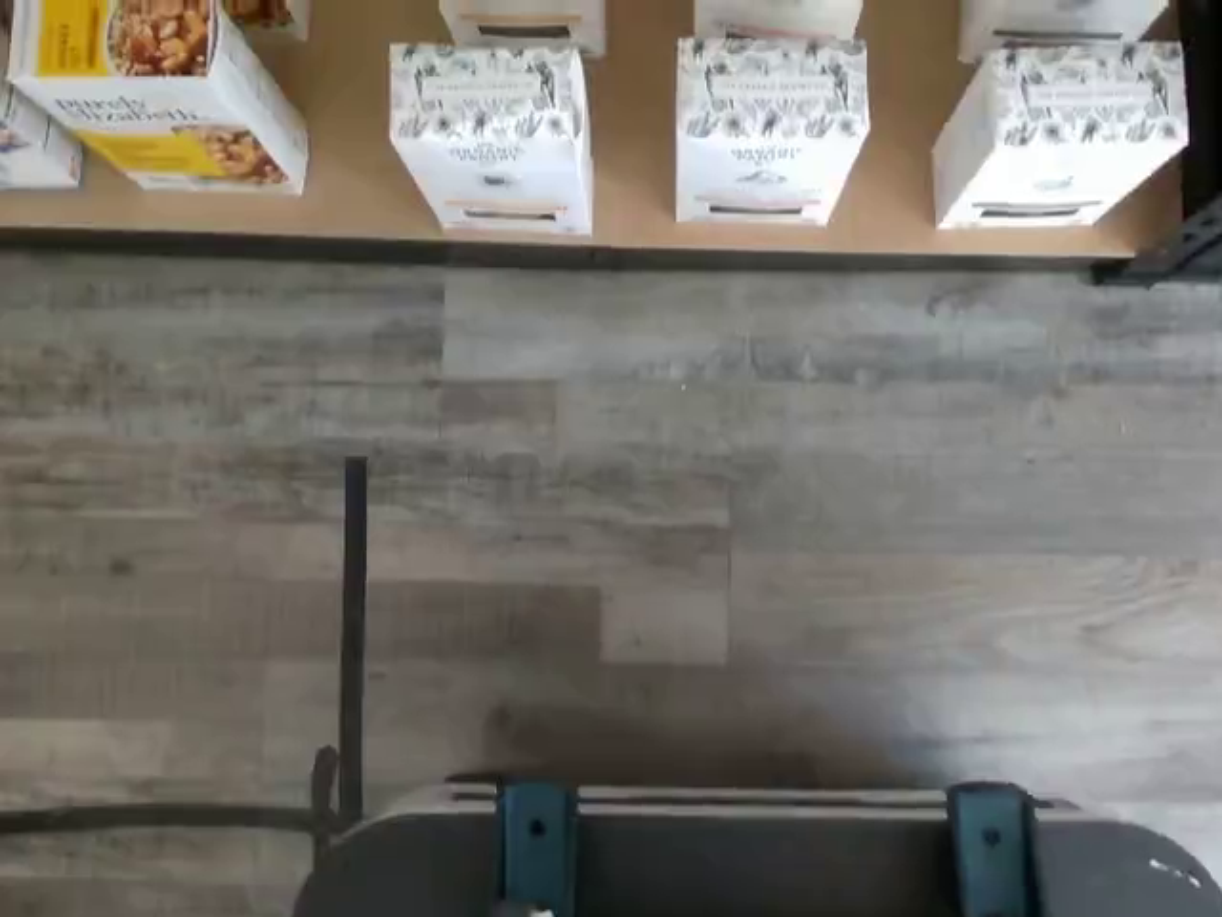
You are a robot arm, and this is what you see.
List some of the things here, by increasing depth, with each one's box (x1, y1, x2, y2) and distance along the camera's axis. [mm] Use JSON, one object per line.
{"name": "white patterned box", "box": [934, 42, 1190, 229], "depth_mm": 731}
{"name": "white patterned box", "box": [676, 38, 871, 225], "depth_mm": 735}
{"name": "white patterned box", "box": [390, 44, 592, 235], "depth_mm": 740}
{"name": "white yellow granola box", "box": [10, 0, 307, 195], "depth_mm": 749}
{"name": "white yellow granola box", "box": [0, 10, 82, 191], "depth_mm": 866}

